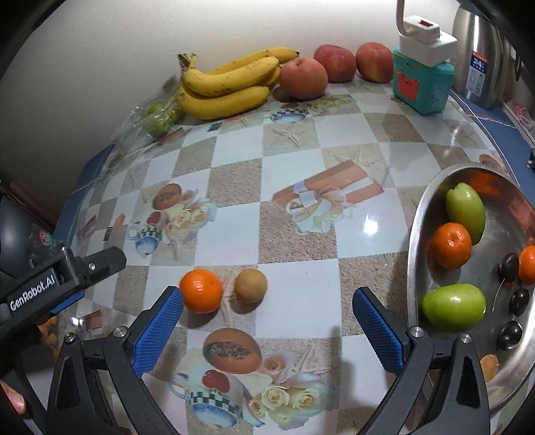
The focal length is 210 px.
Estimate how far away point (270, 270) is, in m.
0.168
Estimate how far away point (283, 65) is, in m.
0.248
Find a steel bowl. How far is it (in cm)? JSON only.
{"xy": [414, 231], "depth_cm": 11.5}
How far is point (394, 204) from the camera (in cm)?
15.8
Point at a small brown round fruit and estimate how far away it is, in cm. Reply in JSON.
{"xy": [250, 286], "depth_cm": 14.5}
